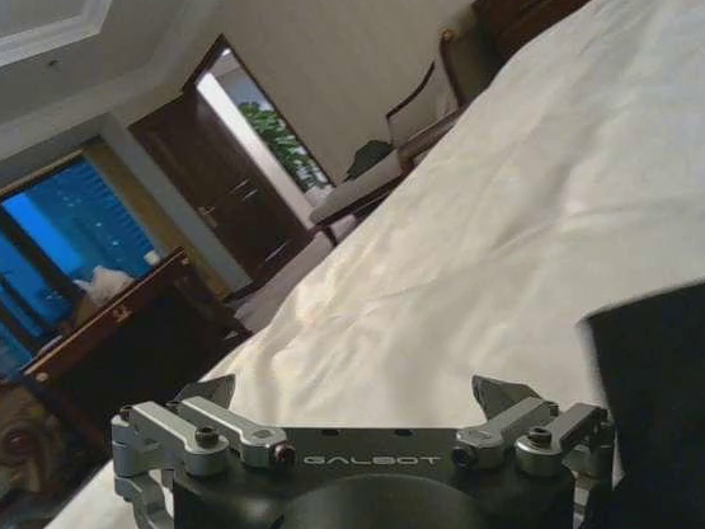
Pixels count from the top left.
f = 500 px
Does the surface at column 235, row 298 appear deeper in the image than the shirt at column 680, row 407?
yep
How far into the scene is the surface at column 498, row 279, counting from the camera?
roughly 36.1 cm
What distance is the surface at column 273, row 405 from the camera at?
roughly 41.4 cm
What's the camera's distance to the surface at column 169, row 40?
roughly 433.9 cm
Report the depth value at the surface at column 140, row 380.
roughly 267.0 cm
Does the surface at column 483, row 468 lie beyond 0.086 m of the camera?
yep
